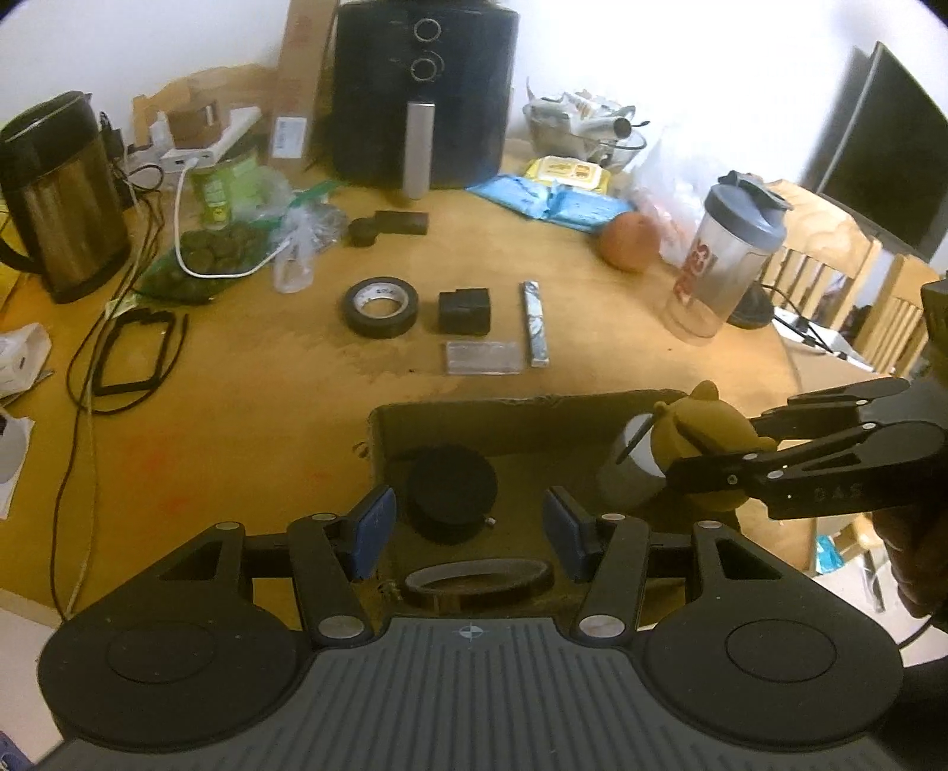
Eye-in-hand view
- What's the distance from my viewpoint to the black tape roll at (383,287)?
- 43.3 cm
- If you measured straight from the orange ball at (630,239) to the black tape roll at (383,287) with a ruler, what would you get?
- 30.1 cm
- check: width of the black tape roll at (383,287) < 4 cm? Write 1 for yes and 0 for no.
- 0
